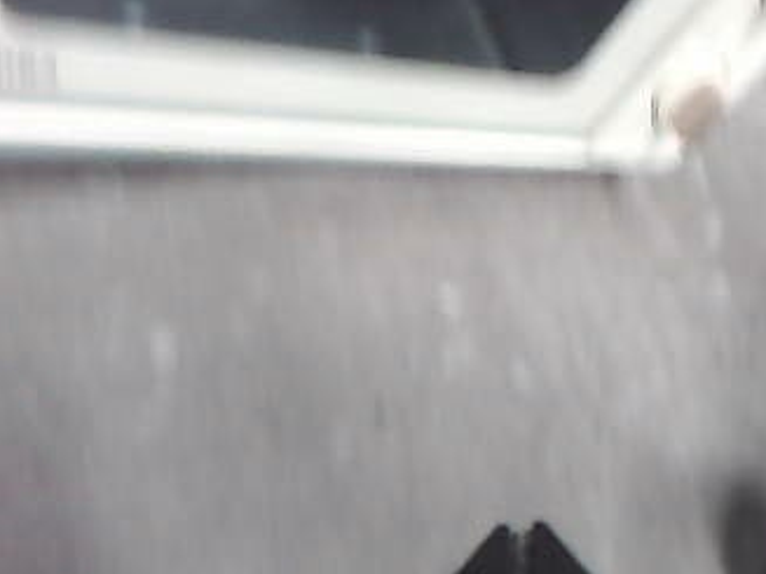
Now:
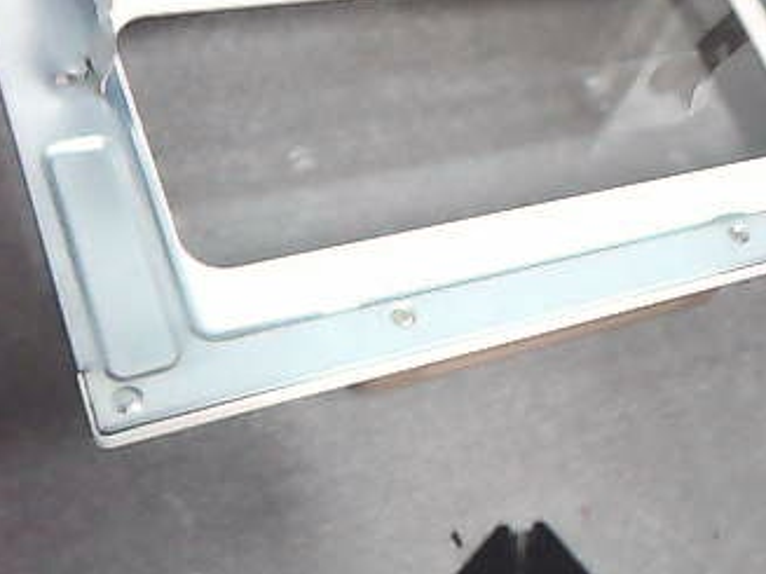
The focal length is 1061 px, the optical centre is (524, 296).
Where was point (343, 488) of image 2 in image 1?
out of view
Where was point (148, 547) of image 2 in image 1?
out of view
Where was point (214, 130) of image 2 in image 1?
[69, 299]
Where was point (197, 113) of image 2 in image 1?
[54, 281]
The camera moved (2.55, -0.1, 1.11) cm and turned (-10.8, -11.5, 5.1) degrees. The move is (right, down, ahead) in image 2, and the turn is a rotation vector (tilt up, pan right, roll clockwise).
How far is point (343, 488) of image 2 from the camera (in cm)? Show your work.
In image 1: out of view, so can't triangulate
Estimated depth: about 32.1 cm
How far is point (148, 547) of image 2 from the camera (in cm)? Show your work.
In image 1: out of view, so can't triangulate
Estimated depth: about 29.6 cm
